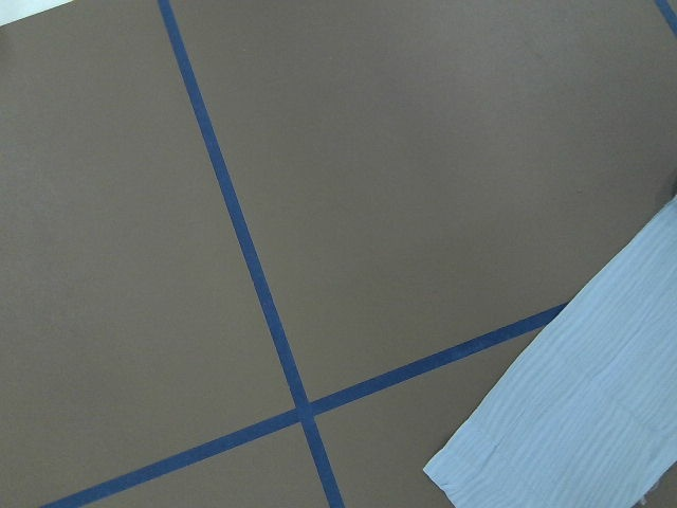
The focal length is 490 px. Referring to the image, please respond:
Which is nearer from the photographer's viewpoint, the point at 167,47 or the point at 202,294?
the point at 202,294

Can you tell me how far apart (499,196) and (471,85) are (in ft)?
0.318

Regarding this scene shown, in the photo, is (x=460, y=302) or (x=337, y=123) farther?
(x=337, y=123)

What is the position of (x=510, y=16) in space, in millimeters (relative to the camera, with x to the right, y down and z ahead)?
(145, -203, 415)

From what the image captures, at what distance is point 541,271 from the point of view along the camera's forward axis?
1.219 ft

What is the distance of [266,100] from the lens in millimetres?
406

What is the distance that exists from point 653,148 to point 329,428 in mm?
331

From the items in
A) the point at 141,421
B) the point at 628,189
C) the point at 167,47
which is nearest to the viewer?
the point at 141,421

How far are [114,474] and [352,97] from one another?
13.29 inches

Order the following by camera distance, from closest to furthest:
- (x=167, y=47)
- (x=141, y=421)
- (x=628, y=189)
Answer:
(x=141, y=421) < (x=628, y=189) < (x=167, y=47)

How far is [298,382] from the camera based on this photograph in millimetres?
360

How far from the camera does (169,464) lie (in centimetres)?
35.1

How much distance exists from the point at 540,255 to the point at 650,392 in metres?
0.123

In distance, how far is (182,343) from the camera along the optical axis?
1.206 ft

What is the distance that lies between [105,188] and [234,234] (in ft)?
0.368

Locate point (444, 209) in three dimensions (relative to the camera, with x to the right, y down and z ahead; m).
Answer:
(0.082, -0.037, 0.383)

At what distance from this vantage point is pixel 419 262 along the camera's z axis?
37.5 centimetres

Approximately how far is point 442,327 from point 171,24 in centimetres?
34.0

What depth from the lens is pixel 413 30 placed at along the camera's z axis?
0.415 metres

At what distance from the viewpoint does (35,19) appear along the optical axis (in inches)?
16.81

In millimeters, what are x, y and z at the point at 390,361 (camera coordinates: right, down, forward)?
(38, 77, 361)

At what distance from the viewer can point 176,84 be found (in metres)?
0.411
